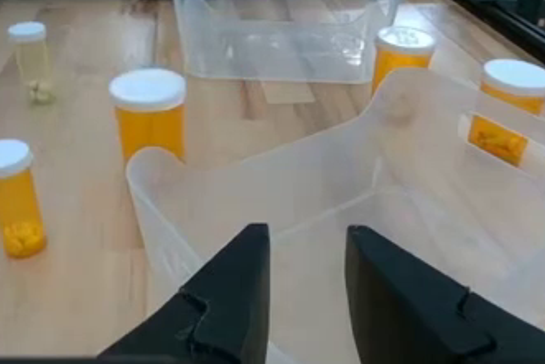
Query: If pixels are streamed from the bottom row upward, does the white cap at x=147, y=91 arrive after the pale translucent white-capped bottle at x=27, y=33?
Result: no
Query: If a plan requires the pale translucent white-capped bottle at x=27, y=33 to be right of the gripper in the camera view, is that requirement met?
Result: no
Query: When adding a border on one side to centre the white cap at x=147, y=91, which side gets the border, right or left?
Result: left
Query: From the camera's view, to sweep the pale translucent white-capped bottle at x=27, y=33 away from the gripper, do you sweep to the right?
Result: no
